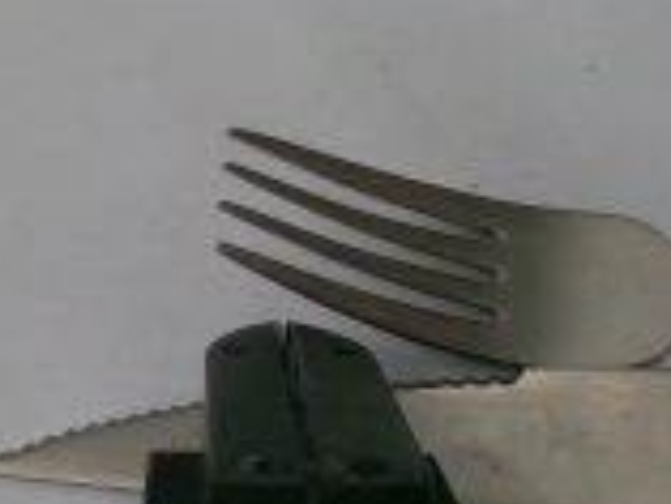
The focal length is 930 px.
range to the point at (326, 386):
8.8 cm.
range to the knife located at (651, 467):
11.6 cm.
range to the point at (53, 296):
13.3 cm.
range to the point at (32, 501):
11.8 cm.
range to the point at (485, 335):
12.5 cm.
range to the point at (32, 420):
12.4 cm.
